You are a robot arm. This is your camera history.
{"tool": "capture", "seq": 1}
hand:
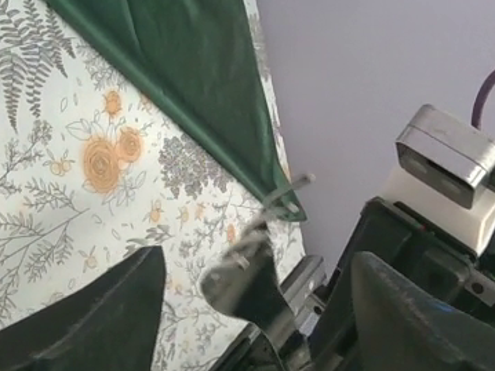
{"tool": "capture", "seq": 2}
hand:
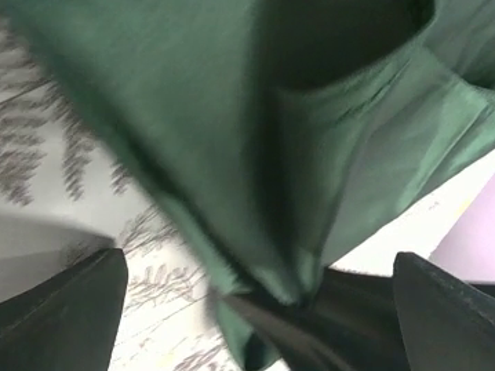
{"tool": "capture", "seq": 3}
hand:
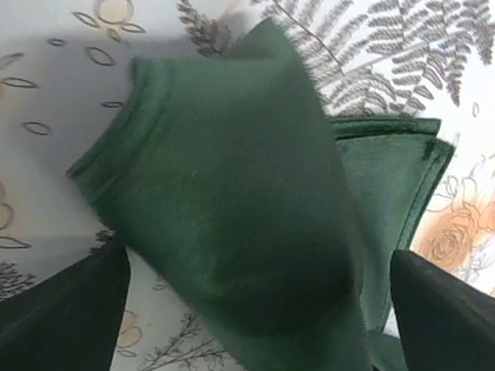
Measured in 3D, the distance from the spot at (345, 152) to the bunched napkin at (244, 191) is 5.4 centimeters.
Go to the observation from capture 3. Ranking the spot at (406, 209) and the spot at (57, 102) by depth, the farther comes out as the spot at (406, 209).
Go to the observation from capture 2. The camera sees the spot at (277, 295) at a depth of 18.1 centimeters.
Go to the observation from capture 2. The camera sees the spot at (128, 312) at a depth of 18.1 centimeters.
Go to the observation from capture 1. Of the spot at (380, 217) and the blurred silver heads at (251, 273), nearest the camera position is the blurred silver heads at (251, 273).
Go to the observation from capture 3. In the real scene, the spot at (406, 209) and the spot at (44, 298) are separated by 13.7 centimeters, point to point.
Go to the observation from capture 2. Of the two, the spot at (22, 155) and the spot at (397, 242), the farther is the spot at (397, 242).
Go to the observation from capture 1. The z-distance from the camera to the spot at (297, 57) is 76.7 centimeters.
